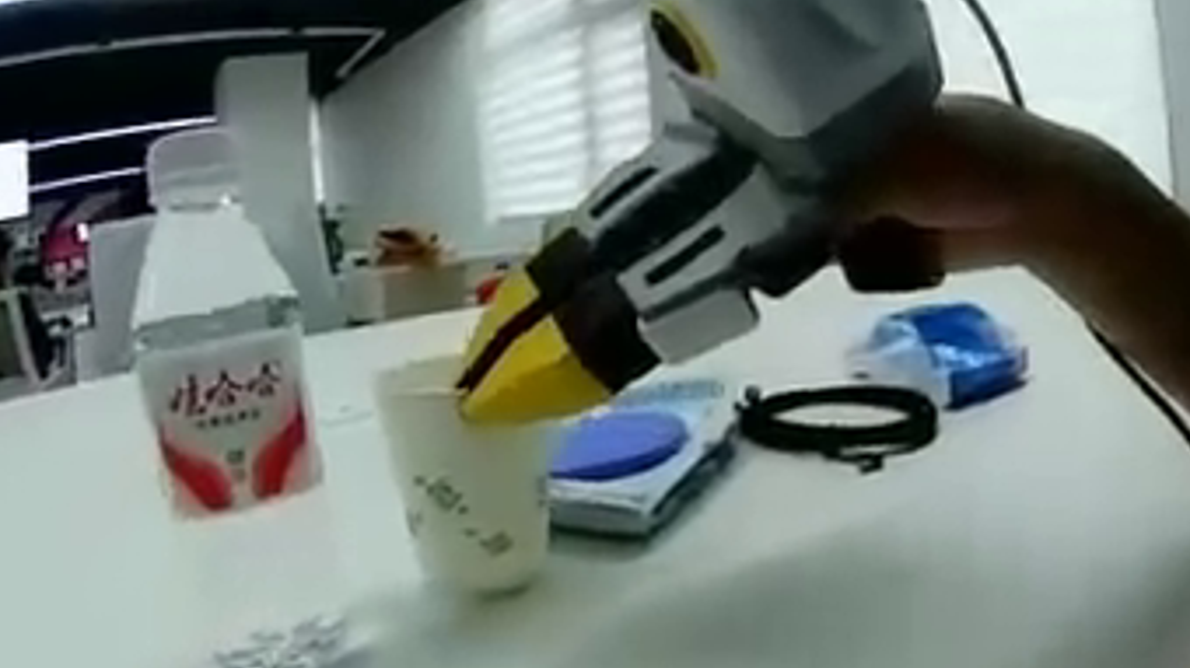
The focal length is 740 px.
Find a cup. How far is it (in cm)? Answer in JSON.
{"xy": [470, 480], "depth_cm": 25.2}
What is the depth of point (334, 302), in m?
1.251
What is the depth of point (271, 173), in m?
5.220
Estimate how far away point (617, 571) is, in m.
0.288
